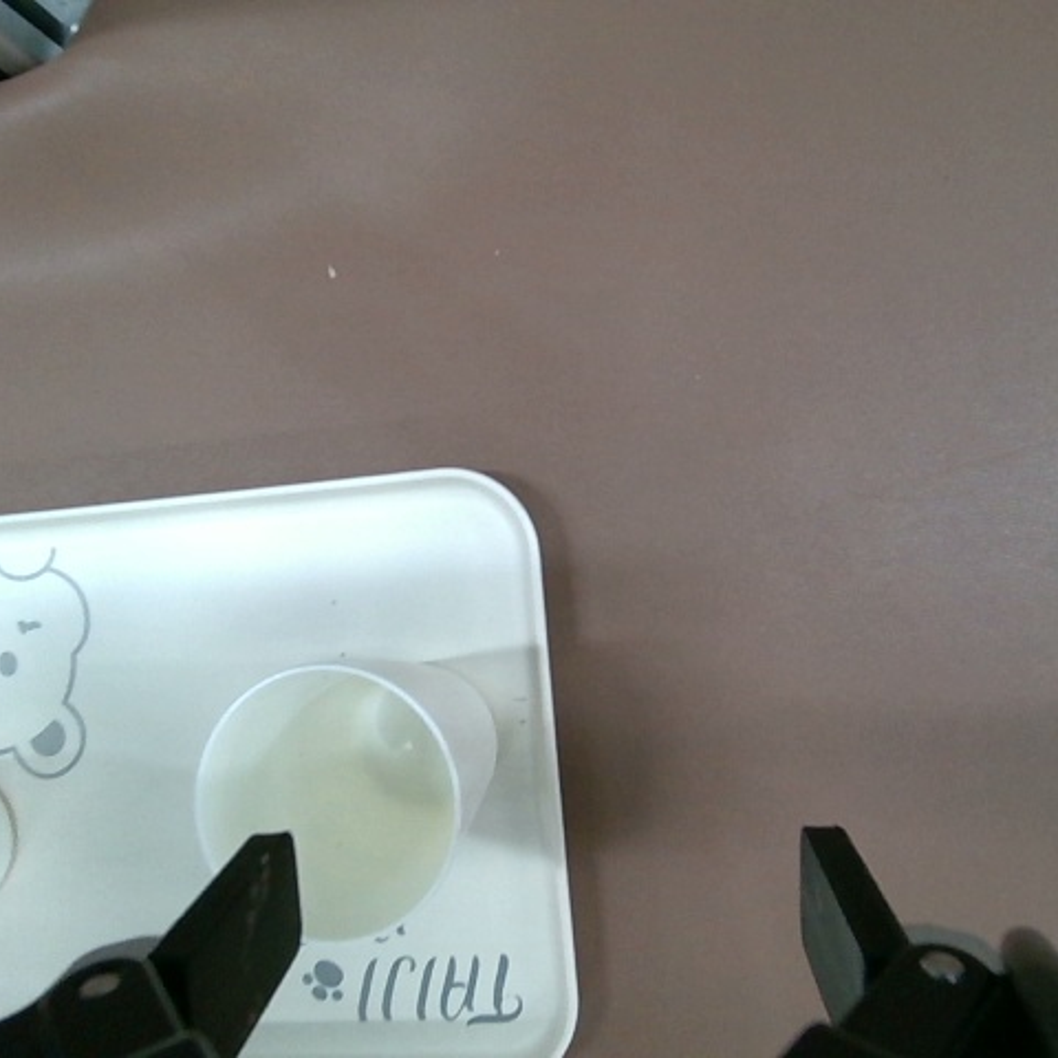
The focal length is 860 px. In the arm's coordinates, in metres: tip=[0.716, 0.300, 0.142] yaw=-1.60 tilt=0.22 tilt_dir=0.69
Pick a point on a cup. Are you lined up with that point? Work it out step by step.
Cup: at (358, 759)
Where the gripper would land: (629, 716)
Offset right in the picture: about -0.102 m
Offset up in the picture: about -0.017 m
Picture right, in the arm's axes = (cos(yaw), sin(yaw)) = (cos(-1.60), sin(-1.60)) = (-0.029, -1.000)
Picture up, in the arm's axes = (-sin(yaw), cos(yaw)) = (1.000, -0.029)
Move = offset right * picture right + offset up * picture up = -0.102 * (-0.029, -1.000) + (-0.017) * (1.000, -0.029) = (-0.014, 0.102) m
Target = tip + move = (0.716, 0.300) + (-0.014, 0.102) = (0.702, 0.402) m
Distance to move = sqrt((-0.014)^2 + 0.102^2) = 0.103 m
Lined up (within 0.02 m)? 0.103 >= 0.02, so no
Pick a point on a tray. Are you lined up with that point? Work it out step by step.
Tray: at (126, 618)
Where the gripper would land: (629, 716)
Offset right in the picture: about -0.197 m
Offset up in the picture: about 0.036 m
Picture right, in the arm's axes = (cos(yaw), sin(yaw)) = (cos(-1.60), sin(-1.60)) = (-0.029, -1.000)
Picture up, in the arm's axes = (-sin(yaw), cos(yaw)) = (1.000, -0.029)
Move = offset right * picture right + offset up * picture up = -0.197 * (-0.029, -1.000) + 0.036 * (1.000, -0.029) = (0.042, 0.196) m
Target = tip + move = (0.716, 0.300) + (0.042, 0.196) = (0.758, 0.496) m
Distance to move = sqrt(0.042^2 + 0.196^2) = 0.200 m
Lined up (within 0.02 m)? 0.200 >= 0.02, so no
